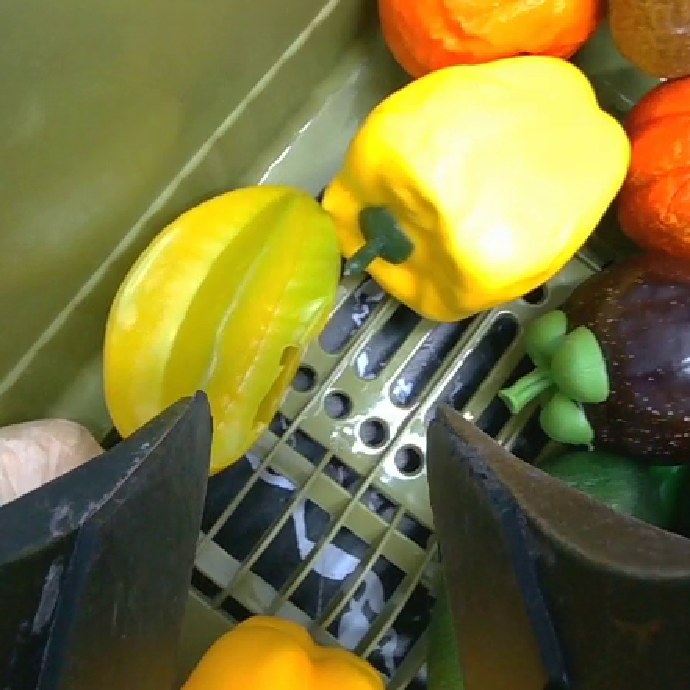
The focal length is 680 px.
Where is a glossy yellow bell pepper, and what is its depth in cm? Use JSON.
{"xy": [467, 197], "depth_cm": 18.2}
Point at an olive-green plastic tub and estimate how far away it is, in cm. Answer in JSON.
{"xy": [71, 88], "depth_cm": 13.8}
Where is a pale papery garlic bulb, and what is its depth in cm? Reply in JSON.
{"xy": [35, 451], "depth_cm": 19.6}
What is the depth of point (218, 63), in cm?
18.1
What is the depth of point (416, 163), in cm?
18.3
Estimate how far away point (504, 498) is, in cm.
9.1
